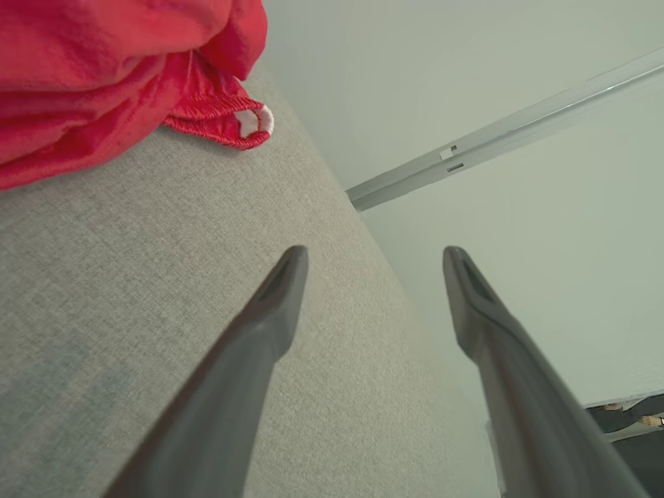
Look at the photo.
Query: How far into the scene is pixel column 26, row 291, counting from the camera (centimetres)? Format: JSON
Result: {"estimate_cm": 13.0}
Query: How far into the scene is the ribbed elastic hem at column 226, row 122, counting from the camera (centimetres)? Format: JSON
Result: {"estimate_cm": 23.7}
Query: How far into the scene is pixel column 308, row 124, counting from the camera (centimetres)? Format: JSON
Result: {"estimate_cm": 69.8}
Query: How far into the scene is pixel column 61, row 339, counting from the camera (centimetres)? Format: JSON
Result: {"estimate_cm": 13.5}
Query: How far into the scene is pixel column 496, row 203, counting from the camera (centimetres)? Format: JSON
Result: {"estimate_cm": 71.1}
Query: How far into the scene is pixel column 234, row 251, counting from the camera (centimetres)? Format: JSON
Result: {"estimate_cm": 21.9}
